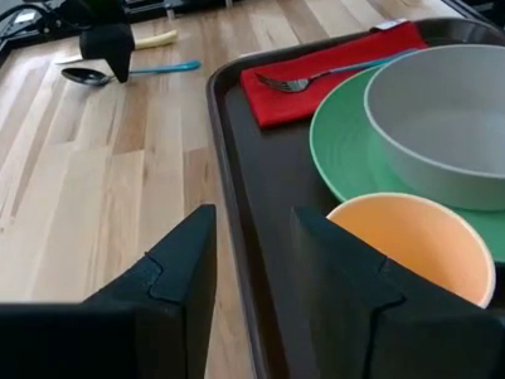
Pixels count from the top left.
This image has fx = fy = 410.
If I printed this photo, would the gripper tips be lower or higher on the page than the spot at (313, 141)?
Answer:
lower
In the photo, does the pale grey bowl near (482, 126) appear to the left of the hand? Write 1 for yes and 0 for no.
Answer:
0
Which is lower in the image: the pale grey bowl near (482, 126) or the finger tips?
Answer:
the finger tips
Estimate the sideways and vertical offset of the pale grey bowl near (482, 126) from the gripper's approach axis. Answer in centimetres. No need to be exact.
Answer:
right: 23 centimeters; down: 5 centimeters
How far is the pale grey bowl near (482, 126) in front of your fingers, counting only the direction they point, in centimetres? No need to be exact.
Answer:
27 centimeters
